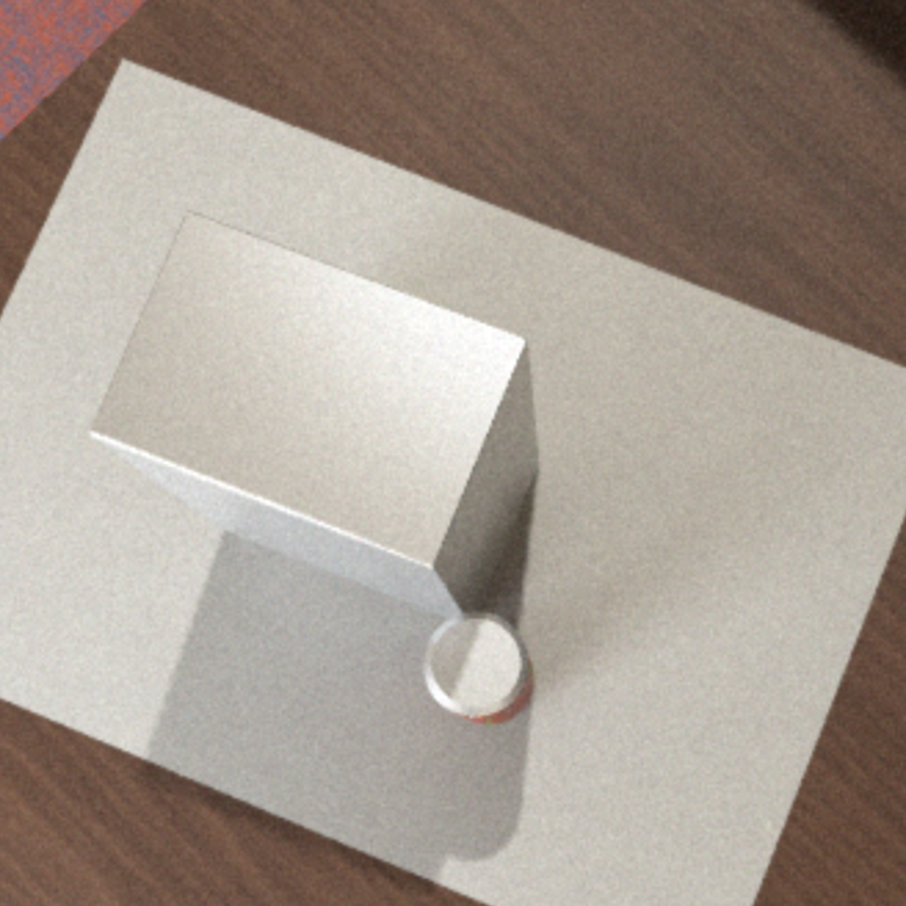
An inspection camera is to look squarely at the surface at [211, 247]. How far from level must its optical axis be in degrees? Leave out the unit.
90
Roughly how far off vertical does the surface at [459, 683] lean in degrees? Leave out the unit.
89
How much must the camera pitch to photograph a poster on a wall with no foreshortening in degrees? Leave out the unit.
77
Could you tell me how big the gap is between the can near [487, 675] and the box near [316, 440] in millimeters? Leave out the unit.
6
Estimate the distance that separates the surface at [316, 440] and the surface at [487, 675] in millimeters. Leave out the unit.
167
